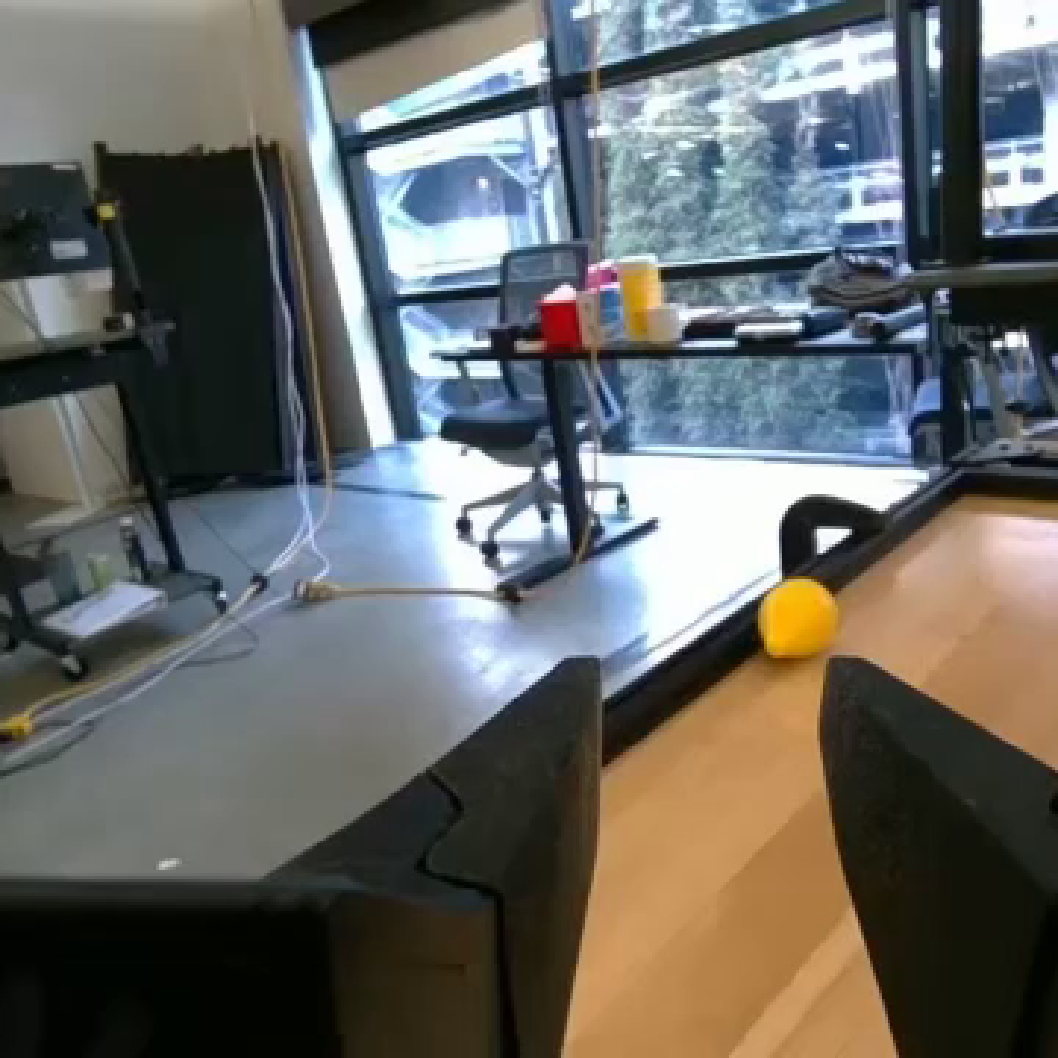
If the yellow lemon had to be moved to sit on the centre marker, should it go left or right?
left
From the middle of the image, which direction, left or right, should a sideways sweep go so that it meets the yellow lemon on its way to the border?
right
